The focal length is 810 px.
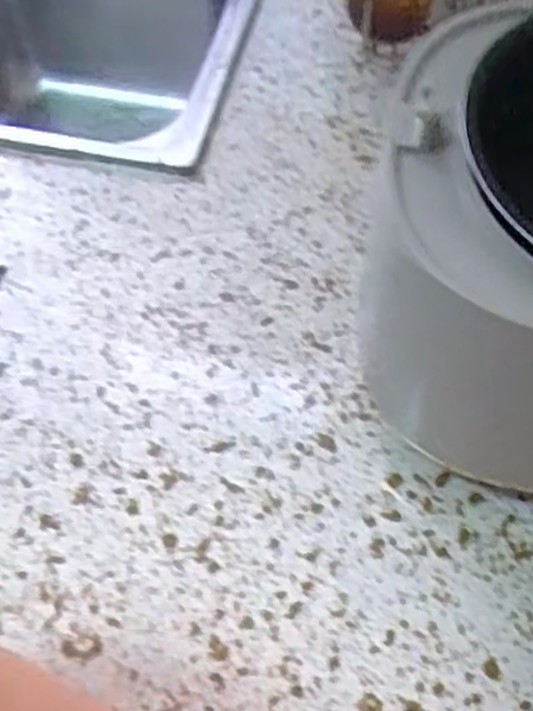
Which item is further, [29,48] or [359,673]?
[29,48]

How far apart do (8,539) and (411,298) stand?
0.905ft

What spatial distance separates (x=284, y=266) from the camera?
56.8 cm

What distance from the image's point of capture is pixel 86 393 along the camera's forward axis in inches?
20.07

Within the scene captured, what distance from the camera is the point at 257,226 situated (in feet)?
1.939

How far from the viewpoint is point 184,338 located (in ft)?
1.751

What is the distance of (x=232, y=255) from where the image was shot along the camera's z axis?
1.887ft

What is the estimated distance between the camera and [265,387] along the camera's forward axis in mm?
511

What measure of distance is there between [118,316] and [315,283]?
132 millimetres

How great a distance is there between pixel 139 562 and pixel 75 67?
0.724 m

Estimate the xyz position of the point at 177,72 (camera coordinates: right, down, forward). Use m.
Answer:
(-0.105, -0.338, 1.042)

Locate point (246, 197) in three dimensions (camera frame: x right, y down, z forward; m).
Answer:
(-0.013, -0.112, 0.603)

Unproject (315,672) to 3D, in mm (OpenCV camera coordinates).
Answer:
(25, 165, 403)

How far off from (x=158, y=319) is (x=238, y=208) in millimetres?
112

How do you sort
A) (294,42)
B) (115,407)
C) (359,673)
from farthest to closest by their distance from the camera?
1. (294,42)
2. (115,407)
3. (359,673)

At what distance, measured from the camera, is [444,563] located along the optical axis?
17.18 inches

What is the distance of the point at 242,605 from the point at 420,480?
0.129 m

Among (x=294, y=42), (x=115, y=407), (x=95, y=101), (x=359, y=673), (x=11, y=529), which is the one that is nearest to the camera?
(x=359, y=673)

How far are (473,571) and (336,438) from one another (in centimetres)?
11.4

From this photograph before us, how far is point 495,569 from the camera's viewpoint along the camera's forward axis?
1.421 feet

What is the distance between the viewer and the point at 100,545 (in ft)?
1.474

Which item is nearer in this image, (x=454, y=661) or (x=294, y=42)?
(x=454, y=661)
